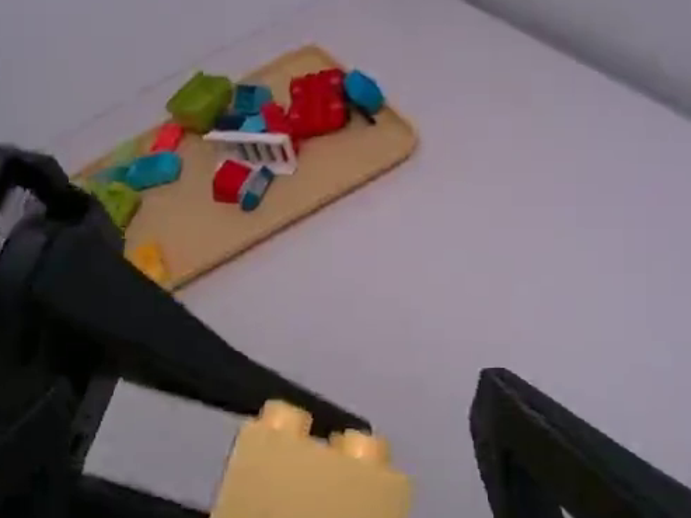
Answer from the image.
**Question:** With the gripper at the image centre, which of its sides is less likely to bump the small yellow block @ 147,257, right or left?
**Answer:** Right

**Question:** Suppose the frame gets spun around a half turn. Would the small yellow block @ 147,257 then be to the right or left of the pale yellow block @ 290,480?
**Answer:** Right

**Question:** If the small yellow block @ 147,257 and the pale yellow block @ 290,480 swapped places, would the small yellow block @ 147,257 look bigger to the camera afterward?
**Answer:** Yes

